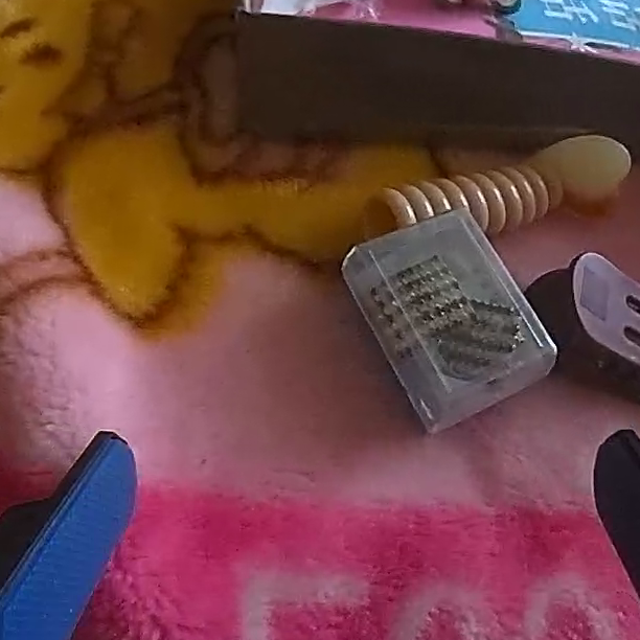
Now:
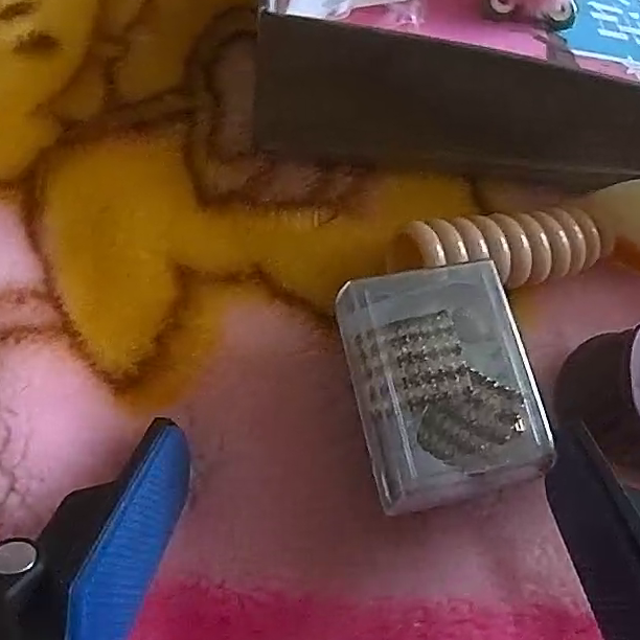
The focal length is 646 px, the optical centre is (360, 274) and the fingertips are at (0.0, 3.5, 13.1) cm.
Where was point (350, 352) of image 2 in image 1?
[363, 300]
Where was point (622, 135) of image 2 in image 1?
[569, 101]
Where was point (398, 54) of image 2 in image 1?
[362, 43]
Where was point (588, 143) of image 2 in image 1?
[537, 109]
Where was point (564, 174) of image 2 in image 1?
[516, 136]
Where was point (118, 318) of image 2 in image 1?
[134, 271]
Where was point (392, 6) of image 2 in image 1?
[353, 2]
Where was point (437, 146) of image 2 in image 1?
[401, 120]
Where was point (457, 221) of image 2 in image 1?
[421, 183]
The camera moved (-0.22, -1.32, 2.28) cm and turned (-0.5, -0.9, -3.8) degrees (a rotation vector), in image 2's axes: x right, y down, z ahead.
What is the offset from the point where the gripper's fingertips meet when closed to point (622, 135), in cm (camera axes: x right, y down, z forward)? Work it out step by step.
In image 1: (569, 101)
Lens distortion: too large to triangulate
Depth by eye ≈ 14.9 cm
Right of the camera ≈ 6.5 cm
Down from the camera ≈ -3.5 cm
From the fingertips = (right, down, depth) − fingertips = (6.5, -3.5, 14.9) − (0.0, 3.5, 13.1) = (6.5, -7.0, 1.8) cm
If I closed now, would that point be between the fingertips? no
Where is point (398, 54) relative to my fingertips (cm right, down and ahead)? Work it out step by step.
In image 1: (362, 43)
Lens distortion: too large to triangulate
Depth by eye ≈ 13.0 cm
Right of the camera ≈ 0.8 cm
Down from the camera ≈ -4.6 cm
From the fingertips = (right, down, depth) − fingertips = (0.8, -4.6, 13.0) − (0.0, 3.5, 13.1) = (0.8, -8.1, -0.1) cm
If I closed now, would that point be between the fingertips? no
